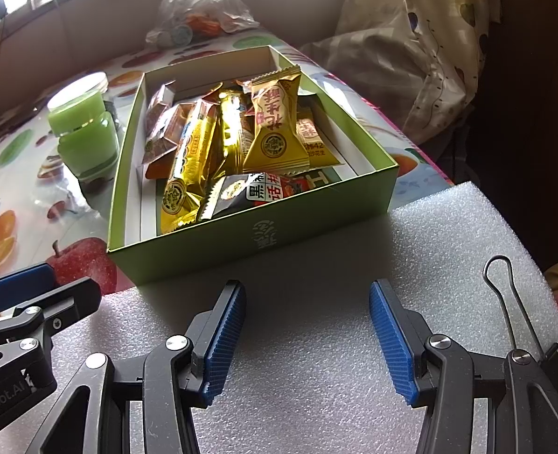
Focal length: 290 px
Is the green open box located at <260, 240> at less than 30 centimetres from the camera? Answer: yes
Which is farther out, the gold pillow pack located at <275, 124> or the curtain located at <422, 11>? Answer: the curtain
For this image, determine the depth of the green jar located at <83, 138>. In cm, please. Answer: 17.8 centimetres
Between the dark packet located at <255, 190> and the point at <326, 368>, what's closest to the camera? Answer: the point at <326, 368>
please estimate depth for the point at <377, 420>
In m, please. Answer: 0.089 metres
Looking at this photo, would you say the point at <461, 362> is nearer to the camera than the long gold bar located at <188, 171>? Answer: yes
